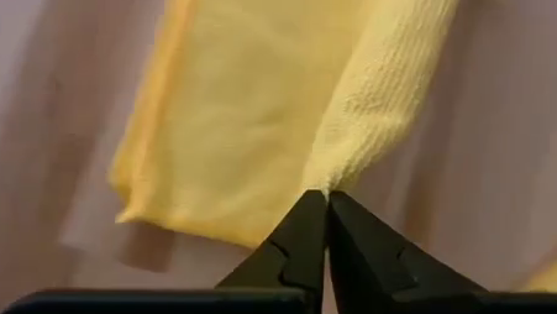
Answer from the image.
- Is pixel (177, 109) further away from the camera than pixel (515, 79)?
[a] Yes [b] No
- [b]
- dist pixel (330, 11) to pixel (247, 194)?
[a] 4.6 centimetres [b] 8.5 centimetres [c] 15.7 centimetres
- [b]
- Can you tell how far pixel (314, 92) is from the camera?
[a] 8.6 centimetres [b] 16.4 centimetres [c] 31.3 centimetres
- [b]
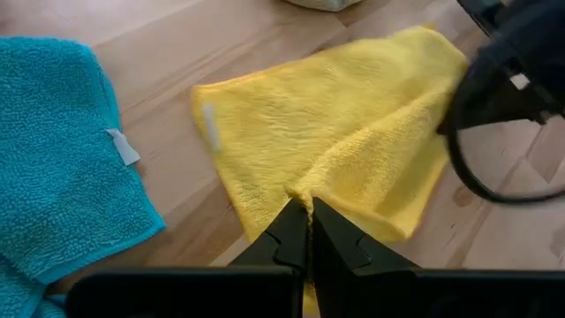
- Is pixel (394, 244) further away from the camera than pixel (16, 257)?
[a] Yes [b] No
- [a]
- dist pixel (39, 178) to pixel (52, 112)?
[a] 9.2 centimetres [b] 3.0 centimetres [c] 6.3 centimetres [d] 4.3 centimetres
- [d]
- Can you tell how far pixel (155, 197) is from the camera?
[a] 34.3 centimetres [b] 19.5 centimetres [c] 11.0 centimetres [d] 6.2 centimetres
- [b]
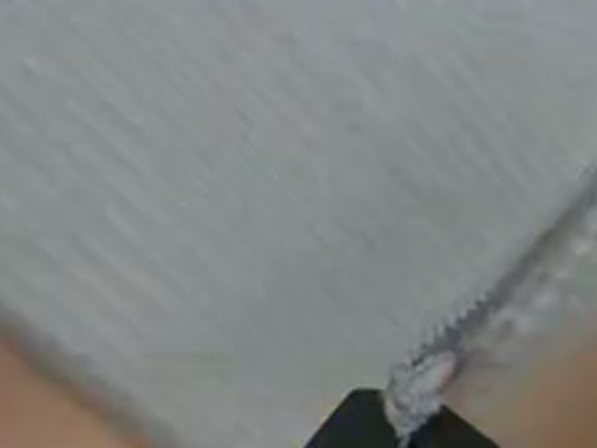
- Is pixel (563, 100) further away from the camera than pixel (291, 388)?
[a] Yes [b] No
- [a]
- dist pixel (166, 366) to pixel (563, 100)?
[a] 14.3 centimetres [b] 5.2 centimetres [c] 23.7 centimetres [d] 8.6 centimetres
- [a]
- Can you tell how far pixel (451, 236) is from the camera?
[a] 23.6 centimetres [b] 15.6 centimetres
- [a]
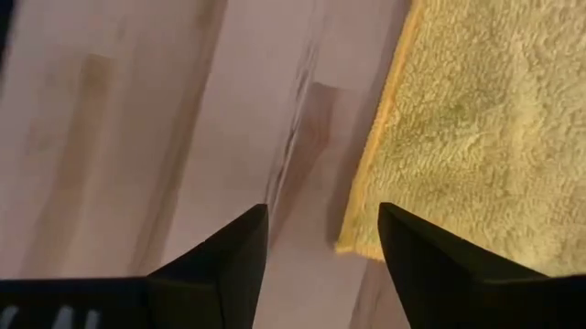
- Is pixel (461, 246) further away from the camera than pixel (159, 214)?
[a] Yes [b] No
- [b]
- dist pixel (159, 214) to pixel (458, 263)?
[a] 21.9 centimetres [b] 11.6 centimetres
- [b]
- Can you tell how far pixel (487, 199) is from the camera?
[a] 25.6 centimetres [b] 54.1 centimetres [c] 12.2 centimetres
- [c]
